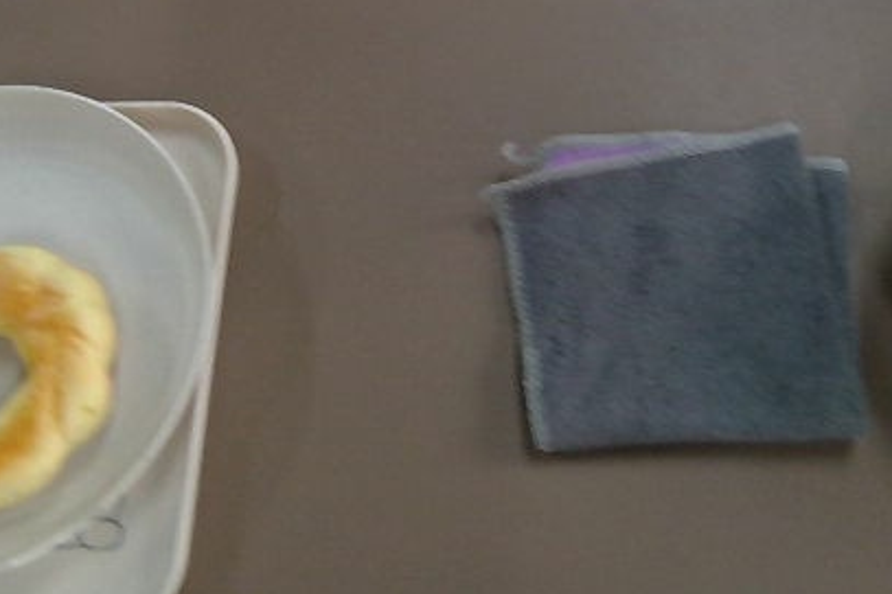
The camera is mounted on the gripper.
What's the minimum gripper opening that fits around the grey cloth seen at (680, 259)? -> 12.8 centimetres
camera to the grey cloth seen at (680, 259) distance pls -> 39.7 centimetres
